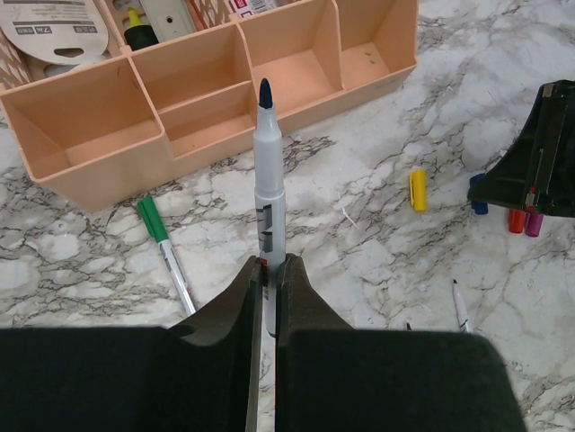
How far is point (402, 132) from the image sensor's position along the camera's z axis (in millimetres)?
361

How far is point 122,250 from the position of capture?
0.29 m

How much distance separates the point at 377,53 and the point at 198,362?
398 mm

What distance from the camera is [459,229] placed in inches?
13.79

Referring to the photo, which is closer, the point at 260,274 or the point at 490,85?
the point at 260,274

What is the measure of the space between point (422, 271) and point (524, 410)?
0.16 m

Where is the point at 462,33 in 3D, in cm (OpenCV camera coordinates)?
(19.7, -21.5, 40.1)

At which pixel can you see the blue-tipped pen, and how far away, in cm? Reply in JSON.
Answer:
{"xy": [268, 180], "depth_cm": 10.4}

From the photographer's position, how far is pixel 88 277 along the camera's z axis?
0.28 meters

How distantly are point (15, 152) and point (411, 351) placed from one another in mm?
364

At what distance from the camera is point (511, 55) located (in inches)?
16.02

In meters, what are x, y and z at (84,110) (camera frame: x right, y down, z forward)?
(-0.155, -0.083, 0.263)

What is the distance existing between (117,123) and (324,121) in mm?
189

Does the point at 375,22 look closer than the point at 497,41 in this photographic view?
Yes

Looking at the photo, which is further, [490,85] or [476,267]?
[490,85]

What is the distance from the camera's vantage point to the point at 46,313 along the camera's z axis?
274 mm

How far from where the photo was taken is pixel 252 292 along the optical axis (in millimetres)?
104

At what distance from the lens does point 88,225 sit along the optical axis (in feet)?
0.96
